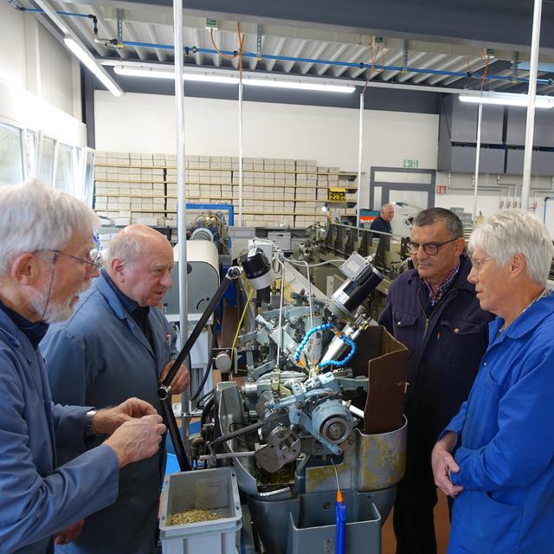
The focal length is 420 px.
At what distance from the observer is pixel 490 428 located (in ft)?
3.67

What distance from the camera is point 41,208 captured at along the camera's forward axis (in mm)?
840

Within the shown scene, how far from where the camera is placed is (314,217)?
7.70m

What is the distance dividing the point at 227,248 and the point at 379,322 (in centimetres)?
375

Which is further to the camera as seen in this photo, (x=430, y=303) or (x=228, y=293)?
(x=228, y=293)

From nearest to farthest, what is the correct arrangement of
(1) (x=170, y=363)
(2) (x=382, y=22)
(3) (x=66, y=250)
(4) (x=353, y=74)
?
(3) (x=66, y=250)
(1) (x=170, y=363)
(2) (x=382, y=22)
(4) (x=353, y=74)

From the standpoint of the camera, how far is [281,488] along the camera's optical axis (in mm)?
1206

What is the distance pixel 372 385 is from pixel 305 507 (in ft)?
1.42

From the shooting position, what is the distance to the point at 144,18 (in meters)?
5.02

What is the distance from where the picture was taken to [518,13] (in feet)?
11.8

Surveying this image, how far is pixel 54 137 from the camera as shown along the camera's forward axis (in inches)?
226

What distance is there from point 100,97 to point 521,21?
678cm

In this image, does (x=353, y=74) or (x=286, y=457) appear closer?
(x=286, y=457)

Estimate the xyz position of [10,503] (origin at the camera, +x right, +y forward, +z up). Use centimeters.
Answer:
(-47, 74, -40)

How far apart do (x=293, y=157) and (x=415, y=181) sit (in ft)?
8.56

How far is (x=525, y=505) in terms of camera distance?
1.04 m

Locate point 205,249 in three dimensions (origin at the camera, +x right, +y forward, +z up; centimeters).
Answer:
(-57, 334, 22)

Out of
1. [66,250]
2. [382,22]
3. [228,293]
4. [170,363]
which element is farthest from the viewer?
[228,293]

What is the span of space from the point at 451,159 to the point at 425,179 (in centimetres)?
67

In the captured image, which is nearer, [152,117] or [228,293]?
[228,293]

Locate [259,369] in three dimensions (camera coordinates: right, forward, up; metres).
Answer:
(-0.06, 1.50, -0.33)

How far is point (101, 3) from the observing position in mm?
3180

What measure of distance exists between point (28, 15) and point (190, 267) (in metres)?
5.12
